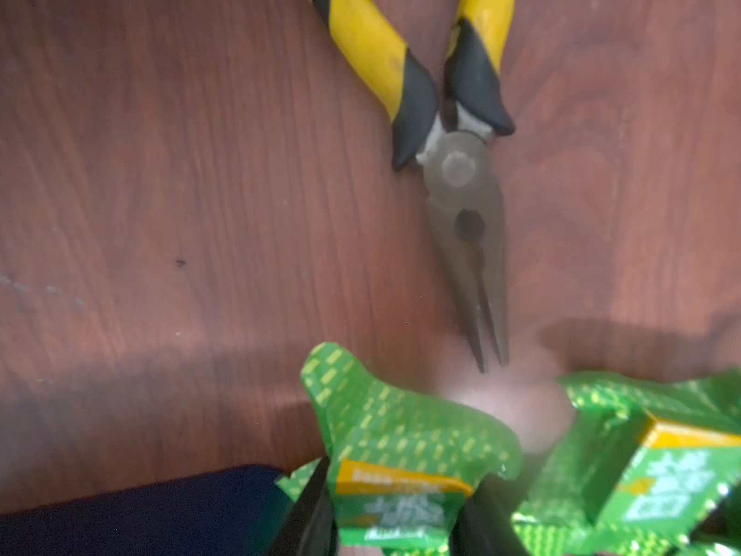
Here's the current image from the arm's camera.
By how much, and which way, is the yellow-handled pliers at (467,230) off to the side of the gripper? (in centimeters)
2.1 cm to the right

Is moving up or moving down in the wrist cam view what aims the gripper at the yellow-handled pliers at (467,230)?
Up

